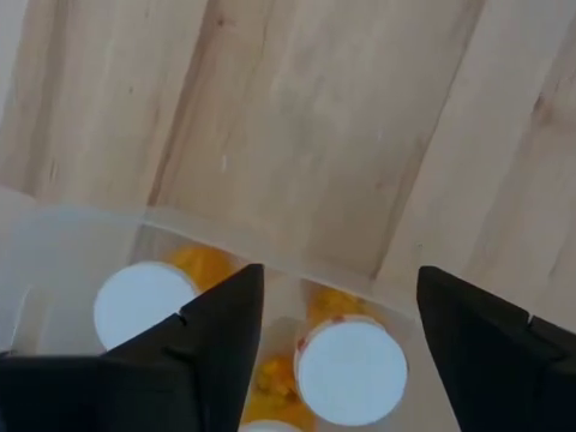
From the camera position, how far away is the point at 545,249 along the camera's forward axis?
0.213m

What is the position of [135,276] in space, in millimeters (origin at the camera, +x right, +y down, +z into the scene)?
(-61, 24, 159)

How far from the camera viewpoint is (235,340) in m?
0.081

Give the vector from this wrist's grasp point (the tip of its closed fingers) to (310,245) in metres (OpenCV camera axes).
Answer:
(-0.004, -0.003, 0.115)

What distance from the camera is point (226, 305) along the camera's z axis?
79 millimetres

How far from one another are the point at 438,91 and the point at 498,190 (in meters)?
0.064

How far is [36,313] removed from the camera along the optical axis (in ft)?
0.797

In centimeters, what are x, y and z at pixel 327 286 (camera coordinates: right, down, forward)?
(2.3, 4.1, 22.5)

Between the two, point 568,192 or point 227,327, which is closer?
point 227,327

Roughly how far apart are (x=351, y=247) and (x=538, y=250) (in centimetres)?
10.8

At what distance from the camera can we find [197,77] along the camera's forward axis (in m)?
0.216

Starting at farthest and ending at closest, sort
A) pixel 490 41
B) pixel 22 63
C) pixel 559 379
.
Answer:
1. pixel 22 63
2. pixel 490 41
3. pixel 559 379

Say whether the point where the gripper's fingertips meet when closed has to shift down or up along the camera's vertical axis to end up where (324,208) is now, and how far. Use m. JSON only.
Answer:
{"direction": "up", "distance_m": 0.024}

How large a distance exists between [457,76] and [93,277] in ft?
0.781

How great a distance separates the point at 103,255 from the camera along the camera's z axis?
234 mm

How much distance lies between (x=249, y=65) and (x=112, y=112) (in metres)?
0.081

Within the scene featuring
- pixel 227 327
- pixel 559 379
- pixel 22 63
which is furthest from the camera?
pixel 22 63

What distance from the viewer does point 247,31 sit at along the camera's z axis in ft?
0.691

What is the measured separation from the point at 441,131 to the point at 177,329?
186mm

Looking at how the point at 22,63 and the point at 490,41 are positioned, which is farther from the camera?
the point at 22,63

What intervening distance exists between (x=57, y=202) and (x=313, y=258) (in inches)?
6.00

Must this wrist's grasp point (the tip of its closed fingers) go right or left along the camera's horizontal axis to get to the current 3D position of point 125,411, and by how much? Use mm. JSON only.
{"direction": "left", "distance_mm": 34}

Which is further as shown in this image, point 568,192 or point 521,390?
point 568,192

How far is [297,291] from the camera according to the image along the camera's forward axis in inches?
8.95

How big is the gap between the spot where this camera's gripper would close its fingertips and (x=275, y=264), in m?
0.120

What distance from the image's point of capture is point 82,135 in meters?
0.226

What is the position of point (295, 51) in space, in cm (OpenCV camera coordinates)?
(0.4, -8.9, 21.0)
